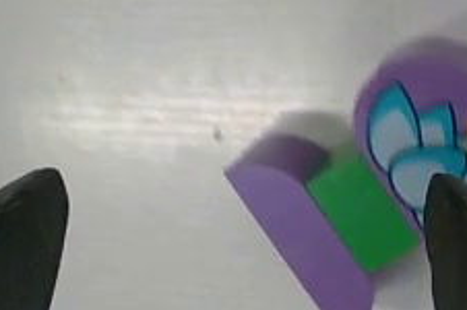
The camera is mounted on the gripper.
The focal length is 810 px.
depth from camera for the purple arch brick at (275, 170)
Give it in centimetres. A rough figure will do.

24 cm

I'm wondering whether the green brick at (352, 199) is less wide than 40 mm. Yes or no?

Yes

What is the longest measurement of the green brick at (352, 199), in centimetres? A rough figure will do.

3 cm

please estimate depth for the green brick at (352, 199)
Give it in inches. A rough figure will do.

9 in

